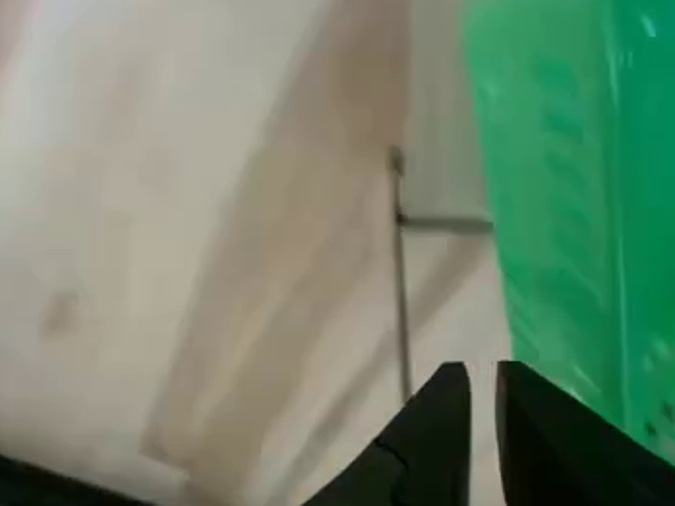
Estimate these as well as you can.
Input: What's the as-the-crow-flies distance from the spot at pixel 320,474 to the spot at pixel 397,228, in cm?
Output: 14.7 centimeters or so.
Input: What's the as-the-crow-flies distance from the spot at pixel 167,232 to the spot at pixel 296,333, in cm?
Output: 7.3 centimeters or so.
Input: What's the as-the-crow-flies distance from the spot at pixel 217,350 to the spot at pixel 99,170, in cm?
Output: 9.5 centimeters or so.
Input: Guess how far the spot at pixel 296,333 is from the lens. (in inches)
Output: Maybe 11.7 inches.
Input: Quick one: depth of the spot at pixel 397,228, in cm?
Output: That's 27.0 centimeters.
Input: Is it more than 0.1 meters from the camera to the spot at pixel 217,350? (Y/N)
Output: Y
